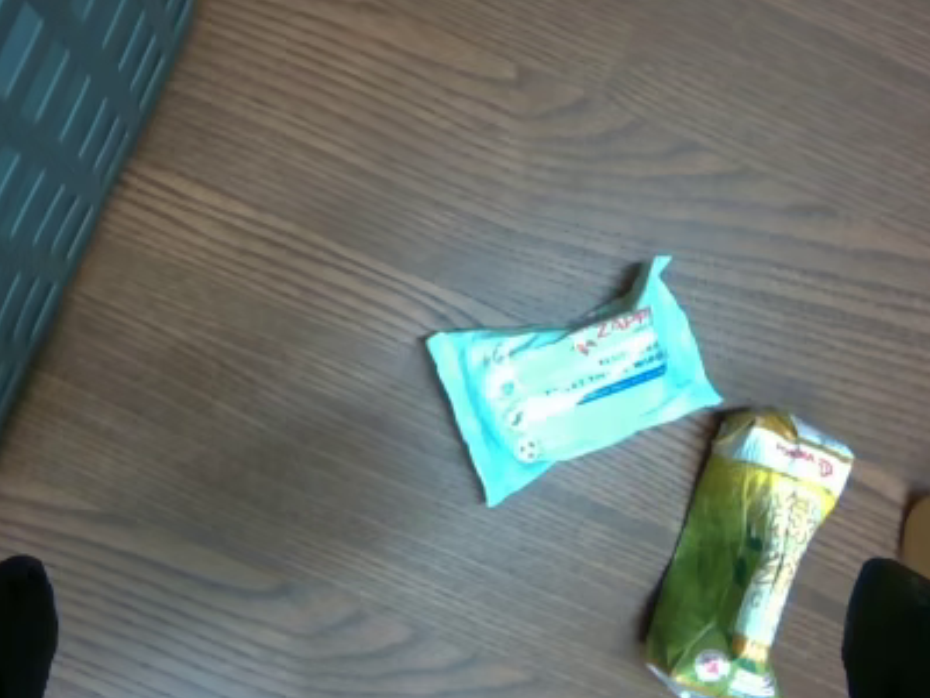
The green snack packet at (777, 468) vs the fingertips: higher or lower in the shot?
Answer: In the shot, the green snack packet at (777, 468) appears higher than the fingertips.
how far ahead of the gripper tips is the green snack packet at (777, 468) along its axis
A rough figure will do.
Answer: Close to 209 mm.
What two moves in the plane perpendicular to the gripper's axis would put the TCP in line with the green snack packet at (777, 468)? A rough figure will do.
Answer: In gripper coordinates, pointing the fingers straight at the green snack packet at (777, 468) calls for a shift of 154 mm to the right and 133 mm down.
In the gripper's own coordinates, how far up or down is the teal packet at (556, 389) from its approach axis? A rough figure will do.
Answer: The gripper's vertical error to the teal packet at (556, 389), expressed in its own frame, is 105 mm down.
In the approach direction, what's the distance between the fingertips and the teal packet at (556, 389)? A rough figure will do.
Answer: That'd be 233 mm.
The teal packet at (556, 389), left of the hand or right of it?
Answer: Right.
